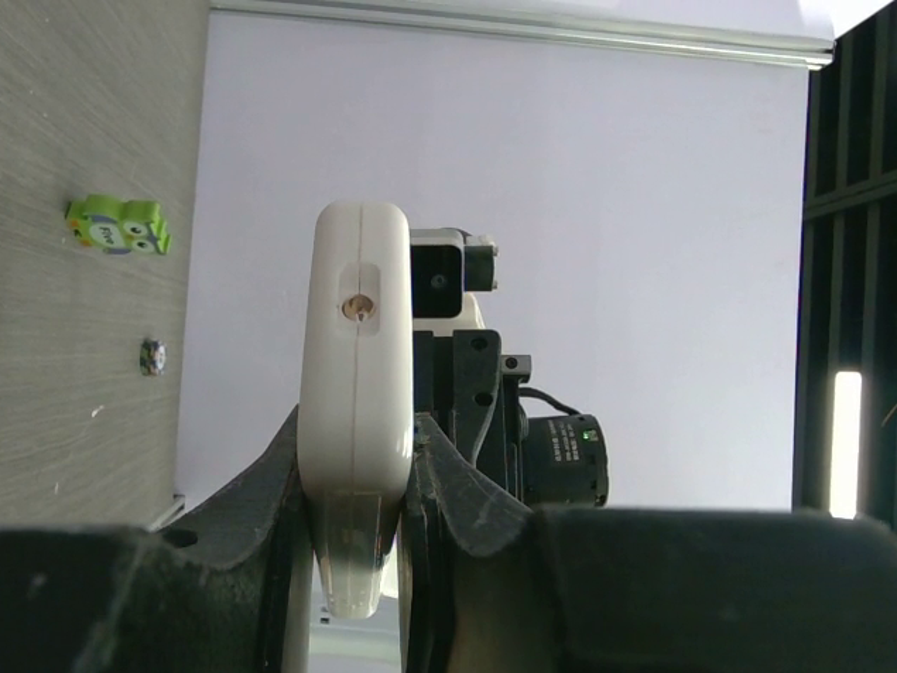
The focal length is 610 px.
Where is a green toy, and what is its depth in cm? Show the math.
Position in the image: (120, 226)
Endpoints: (68, 219), (166, 232)
Size in the image = sqrt((166 - 68)^2 + (232 - 219)^2) = 99 px
Real size ≈ 7.3 cm
Depth = focal length * real size / size in the image = 610 * 7.3 / 99 = 45.0 cm
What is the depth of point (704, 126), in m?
0.929
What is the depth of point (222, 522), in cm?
7.6
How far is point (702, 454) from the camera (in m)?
0.923
